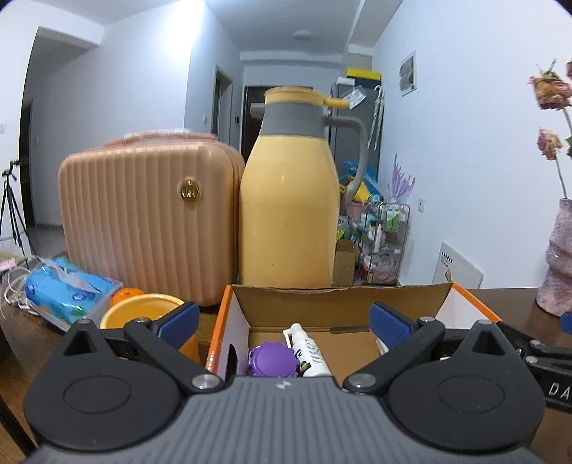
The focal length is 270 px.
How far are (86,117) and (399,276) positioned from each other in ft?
12.184

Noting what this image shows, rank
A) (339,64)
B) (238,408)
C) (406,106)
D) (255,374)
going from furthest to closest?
(339,64) → (406,106) → (255,374) → (238,408)

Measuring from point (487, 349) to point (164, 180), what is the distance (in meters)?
0.349

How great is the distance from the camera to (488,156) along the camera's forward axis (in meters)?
0.895

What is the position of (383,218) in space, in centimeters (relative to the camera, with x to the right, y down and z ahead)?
(71.9, -14.4, 186.4)

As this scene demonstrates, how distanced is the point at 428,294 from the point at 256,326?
250mm

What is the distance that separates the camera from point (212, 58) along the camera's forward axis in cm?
265.6

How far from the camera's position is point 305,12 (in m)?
2.328

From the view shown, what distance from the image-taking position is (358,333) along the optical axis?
1.132 feet

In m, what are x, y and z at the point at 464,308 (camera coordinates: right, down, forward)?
(0.256, 0.101, 0.310)

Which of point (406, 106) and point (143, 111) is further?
point (143, 111)

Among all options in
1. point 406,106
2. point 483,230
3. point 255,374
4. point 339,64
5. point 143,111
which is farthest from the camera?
point 339,64

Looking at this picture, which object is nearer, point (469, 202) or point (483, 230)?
point (483, 230)

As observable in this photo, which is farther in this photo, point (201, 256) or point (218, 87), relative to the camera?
point (218, 87)

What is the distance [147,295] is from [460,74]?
5.362ft

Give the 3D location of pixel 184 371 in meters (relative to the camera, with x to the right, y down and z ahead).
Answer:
(-0.027, 0.036, 0.063)

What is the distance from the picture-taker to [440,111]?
4.291ft

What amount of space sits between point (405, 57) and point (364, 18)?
3.008ft

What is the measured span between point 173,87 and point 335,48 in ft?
8.671

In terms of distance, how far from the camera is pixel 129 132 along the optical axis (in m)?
2.344

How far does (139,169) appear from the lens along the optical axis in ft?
1.003

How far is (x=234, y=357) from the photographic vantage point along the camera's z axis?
9.77 inches

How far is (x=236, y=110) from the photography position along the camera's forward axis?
13.045ft
